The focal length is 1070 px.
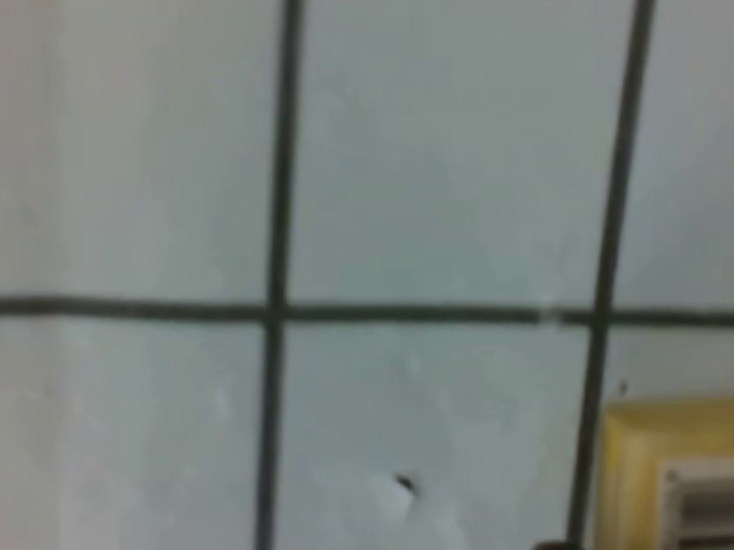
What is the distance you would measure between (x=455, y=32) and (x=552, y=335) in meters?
0.072

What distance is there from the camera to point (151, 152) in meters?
0.230

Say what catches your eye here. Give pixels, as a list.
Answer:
- eraser [706, 534]

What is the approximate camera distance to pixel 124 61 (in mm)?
226

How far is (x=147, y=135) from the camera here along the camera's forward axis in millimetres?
230

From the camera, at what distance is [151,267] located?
0.771ft

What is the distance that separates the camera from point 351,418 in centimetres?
24.7

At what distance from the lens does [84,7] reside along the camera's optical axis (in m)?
0.223

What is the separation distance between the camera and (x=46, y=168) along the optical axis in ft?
0.749

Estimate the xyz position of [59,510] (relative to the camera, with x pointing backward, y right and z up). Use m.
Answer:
(-0.242, -0.070, -0.054)

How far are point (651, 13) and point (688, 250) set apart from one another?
0.054 m

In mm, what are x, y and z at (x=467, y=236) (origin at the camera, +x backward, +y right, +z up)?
(-243, 23, 9)

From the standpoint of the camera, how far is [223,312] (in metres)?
0.239

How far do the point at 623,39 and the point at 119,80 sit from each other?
0.357 ft

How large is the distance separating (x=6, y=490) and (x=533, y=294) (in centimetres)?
12.7
